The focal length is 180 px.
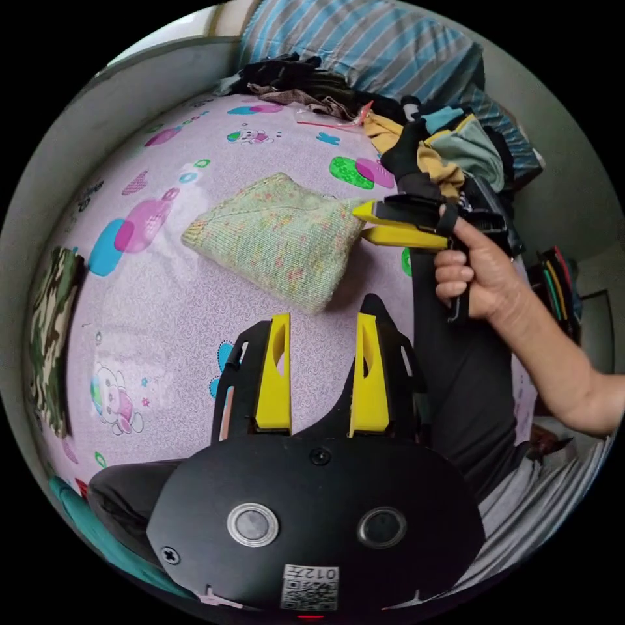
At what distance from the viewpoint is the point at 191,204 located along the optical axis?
27.5cm

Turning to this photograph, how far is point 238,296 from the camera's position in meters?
0.266

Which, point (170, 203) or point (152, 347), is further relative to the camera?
point (170, 203)

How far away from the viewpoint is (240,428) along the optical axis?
0.059 m

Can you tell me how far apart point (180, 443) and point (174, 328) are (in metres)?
0.181

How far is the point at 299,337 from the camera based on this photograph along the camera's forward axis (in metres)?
0.274

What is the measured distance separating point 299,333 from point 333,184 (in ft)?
1.167

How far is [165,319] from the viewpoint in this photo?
0.229 m

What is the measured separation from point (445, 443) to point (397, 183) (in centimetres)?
62.3

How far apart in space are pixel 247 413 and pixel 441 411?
0.277 m

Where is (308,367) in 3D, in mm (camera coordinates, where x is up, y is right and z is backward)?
(-75, -11, -268)

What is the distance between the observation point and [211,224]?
21.2cm

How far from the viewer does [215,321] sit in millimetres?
250

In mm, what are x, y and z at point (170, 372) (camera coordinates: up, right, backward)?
(-83, -218, -217)

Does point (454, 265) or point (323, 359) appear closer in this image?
point (454, 265)

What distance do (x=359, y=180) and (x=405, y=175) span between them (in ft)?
0.458

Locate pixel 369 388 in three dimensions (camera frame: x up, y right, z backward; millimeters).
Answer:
(-31, 24, -75)

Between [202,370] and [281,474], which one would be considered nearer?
[281,474]

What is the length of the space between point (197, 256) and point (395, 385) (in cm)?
32.7

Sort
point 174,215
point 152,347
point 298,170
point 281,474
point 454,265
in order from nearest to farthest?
1. point 281,474
2. point 454,265
3. point 152,347
4. point 174,215
5. point 298,170

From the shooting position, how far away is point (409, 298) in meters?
0.341

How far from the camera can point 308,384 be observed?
10.34 inches

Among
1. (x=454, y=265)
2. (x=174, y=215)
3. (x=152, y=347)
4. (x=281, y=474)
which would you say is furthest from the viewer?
(x=174, y=215)
